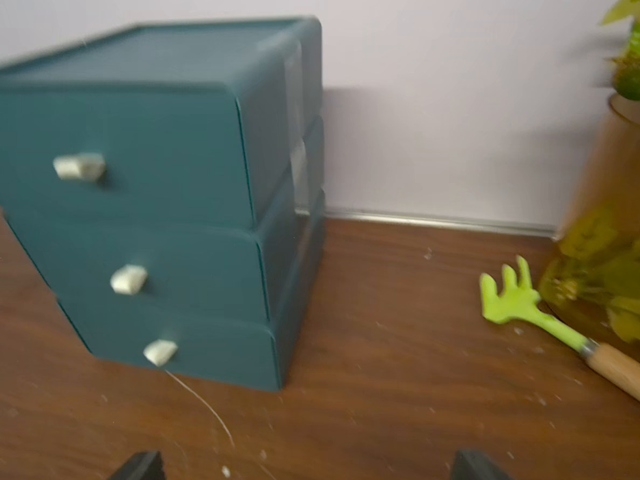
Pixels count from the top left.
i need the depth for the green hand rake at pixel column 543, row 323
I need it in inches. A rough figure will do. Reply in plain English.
From where the picture was taken, the green hand rake at pixel column 543, row 323 is about 14 inches away.
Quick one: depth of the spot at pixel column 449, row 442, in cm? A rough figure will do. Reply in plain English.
In camera coordinates, the spot at pixel column 449, row 442 has a depth of 28 centimeters.
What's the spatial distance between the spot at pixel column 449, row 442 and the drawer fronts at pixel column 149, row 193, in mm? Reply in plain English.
In the real scene, the spot at pixel column 449, row 442 and the drawer fronts at pixel column 149, row 193 are separated by 269 millimeters, point to point.
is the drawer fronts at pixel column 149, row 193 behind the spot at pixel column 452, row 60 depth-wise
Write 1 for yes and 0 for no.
0
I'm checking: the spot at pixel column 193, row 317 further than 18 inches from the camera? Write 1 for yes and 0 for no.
0
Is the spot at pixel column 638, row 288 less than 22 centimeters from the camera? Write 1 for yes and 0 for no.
0
